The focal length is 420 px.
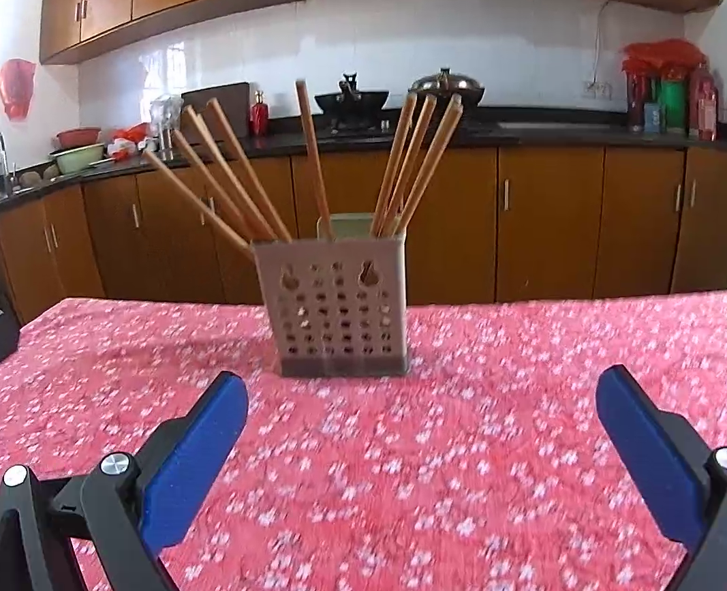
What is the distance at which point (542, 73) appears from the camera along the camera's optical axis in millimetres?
1673

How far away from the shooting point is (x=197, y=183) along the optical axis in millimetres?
1570

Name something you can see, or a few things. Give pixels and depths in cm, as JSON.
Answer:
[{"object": "beige perforated utensil holder", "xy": [337, 307], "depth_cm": 37.1}, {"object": "red flowered tablecloth", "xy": [492, 422], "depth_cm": 32.4}]

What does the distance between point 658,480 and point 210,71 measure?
238.5cm

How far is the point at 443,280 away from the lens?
1602 millimetres

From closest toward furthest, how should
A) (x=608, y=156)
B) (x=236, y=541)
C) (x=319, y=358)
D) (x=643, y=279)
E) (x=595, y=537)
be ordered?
(x=595, y=537) < (x=236, y=541) < (x=319, y=358) < (x=608, y=156) < (x=643, y=279)

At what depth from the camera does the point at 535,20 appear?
1.565 metres

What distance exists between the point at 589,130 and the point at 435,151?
5.037 feet

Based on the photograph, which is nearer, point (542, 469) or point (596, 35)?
point (542, 469)

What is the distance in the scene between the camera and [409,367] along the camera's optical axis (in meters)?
0.410

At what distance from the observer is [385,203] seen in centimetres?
31.7

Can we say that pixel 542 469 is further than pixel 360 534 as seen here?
Yes

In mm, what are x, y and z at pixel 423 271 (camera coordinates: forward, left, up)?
(1597, -229, 91)

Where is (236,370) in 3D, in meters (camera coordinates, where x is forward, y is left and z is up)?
(0.424, 0.134, -0.080)

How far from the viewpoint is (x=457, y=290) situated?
1.615m

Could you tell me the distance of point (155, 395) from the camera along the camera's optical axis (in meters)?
0.384

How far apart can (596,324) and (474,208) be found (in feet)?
3.572

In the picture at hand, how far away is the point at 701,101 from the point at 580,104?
0.629 metres
